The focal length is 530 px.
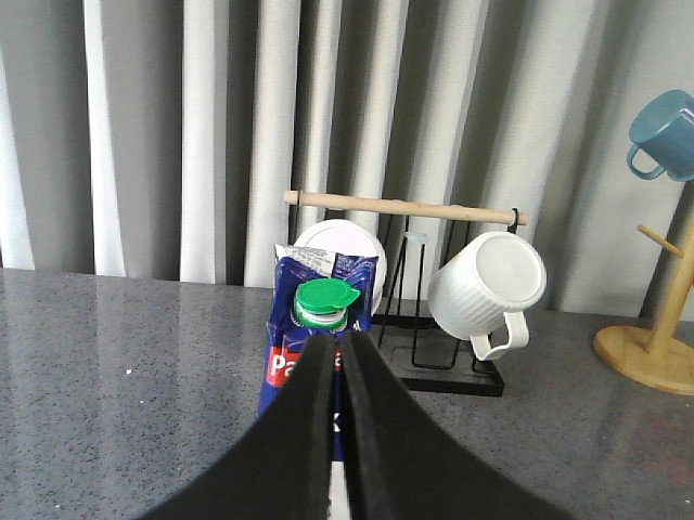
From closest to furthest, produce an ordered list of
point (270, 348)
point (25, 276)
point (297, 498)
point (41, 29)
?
1. point (297, 498)
2. point (270, 348)
3. point (41, 29)
4. point (25, 276)

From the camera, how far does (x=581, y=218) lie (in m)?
0.719

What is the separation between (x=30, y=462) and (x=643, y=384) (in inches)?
23.43

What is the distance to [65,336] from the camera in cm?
55.8

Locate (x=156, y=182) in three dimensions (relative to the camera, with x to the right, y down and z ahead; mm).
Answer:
(-240, -68, 672)

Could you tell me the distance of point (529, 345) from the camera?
65.3 cm

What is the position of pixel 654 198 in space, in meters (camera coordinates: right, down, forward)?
(0.391, -0.048, 0.684)

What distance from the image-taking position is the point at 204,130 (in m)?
0.628

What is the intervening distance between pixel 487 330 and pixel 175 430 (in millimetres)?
293

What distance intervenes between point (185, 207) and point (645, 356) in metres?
0.579

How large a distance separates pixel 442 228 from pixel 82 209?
1.527 ft

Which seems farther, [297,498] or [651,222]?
[651,222]

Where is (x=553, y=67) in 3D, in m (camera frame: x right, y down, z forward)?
(0.236, -0.194, 0.615)

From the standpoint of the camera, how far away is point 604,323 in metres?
0.725

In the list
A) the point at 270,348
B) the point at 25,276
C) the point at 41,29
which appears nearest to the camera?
the point at 270,348

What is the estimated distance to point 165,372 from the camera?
52.0 centimetres

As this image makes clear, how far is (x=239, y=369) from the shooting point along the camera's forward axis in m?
0.534

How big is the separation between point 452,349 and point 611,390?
0.170 meters

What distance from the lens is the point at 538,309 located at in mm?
766

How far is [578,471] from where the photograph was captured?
45.6 centimetres

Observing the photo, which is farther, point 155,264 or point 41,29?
point 155,264

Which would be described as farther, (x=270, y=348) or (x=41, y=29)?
(x=41, y=29)

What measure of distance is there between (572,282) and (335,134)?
38.8 cm
